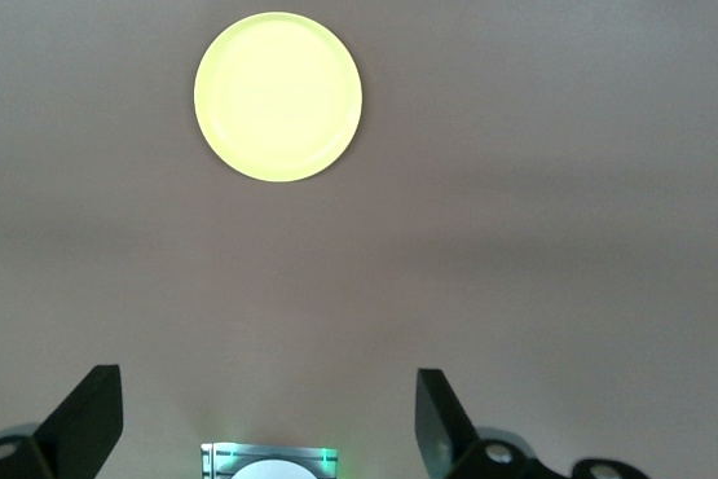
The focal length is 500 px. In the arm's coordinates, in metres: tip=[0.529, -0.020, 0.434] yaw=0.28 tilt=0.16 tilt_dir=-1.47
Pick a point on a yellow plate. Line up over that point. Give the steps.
Yellow plate: at (276, 80)
Where the gripper would land: (304, 149)
Error right in the image ≈ -0.031 m
Error up in the image ≈ 0.079 m
Image right, in the arm's axes = (cos(yaw), sin(yaw)) = (cos(0.28), sin(0.28)) = (0.961, 0.276)
Image up, in the arm's axes = (-sin(yaw), cos(yaw)) = (-0.276, 0.961)
Move = error right × image right + error up × image up = -0.031 × (0.961, 0.276) + 0.079 × (-0.276, 0.961) = (-0.052, 0.067) m
Target = tip + move = (0.529, -0.020) + (-0.052, 0.067) = (0.477, 0.047) m
Length of the move = √((-0.052)² + 0.067²) = 0.085 m
Lined up before the move (within 0.02 m)? 0.085 ≥ 0.02, so no
